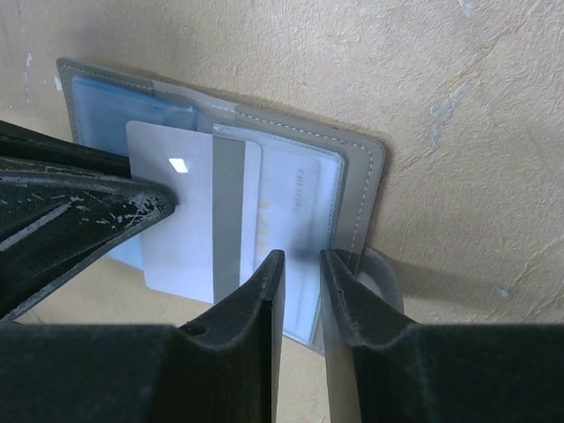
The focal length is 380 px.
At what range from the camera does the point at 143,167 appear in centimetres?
16.8

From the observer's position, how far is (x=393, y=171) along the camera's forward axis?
0.418 feet

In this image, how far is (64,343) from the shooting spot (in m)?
0.03

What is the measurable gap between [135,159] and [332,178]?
0.284 ft

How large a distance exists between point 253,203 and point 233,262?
3.3 cm

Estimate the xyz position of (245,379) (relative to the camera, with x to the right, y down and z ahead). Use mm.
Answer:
(-6, 29, 67)

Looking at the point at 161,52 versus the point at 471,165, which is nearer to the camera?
the point at 471,165

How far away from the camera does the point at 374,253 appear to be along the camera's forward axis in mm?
143

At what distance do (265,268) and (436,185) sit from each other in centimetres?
6.1

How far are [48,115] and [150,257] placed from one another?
0.10 meters

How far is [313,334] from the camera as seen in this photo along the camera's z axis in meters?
0.17

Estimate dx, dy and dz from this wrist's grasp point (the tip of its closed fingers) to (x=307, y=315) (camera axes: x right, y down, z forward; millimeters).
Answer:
(3, 28, 21)

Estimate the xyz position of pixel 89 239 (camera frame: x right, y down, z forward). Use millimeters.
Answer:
(-73, 11, 149)

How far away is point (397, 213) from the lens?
0.435 feet

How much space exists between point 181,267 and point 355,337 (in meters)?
0.13

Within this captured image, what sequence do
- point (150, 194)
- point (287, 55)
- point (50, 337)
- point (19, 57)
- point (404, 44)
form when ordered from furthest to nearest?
point (19, 57), point (150, 194), point (287, 55), point (404, 44), point (50, 337)

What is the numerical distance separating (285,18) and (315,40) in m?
0.01

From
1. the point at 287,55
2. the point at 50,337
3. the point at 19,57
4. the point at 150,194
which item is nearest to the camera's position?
the point at 50,337

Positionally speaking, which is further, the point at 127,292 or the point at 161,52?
the point at 127,292

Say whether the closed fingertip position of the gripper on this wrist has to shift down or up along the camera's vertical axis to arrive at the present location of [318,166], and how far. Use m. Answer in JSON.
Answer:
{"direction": "up", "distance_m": 0.034}

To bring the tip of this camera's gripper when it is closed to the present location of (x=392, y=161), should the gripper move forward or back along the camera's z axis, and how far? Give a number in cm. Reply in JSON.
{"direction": "back", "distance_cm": 2.3}

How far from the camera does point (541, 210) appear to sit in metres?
0.11

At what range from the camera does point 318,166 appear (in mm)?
137

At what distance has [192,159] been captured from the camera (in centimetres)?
15.9

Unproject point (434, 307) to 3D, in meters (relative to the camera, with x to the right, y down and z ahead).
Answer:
(0.057, 0.036, 0.140)

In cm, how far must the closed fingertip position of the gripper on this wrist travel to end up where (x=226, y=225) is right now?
3.8

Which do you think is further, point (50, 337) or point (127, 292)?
point (127, 292)
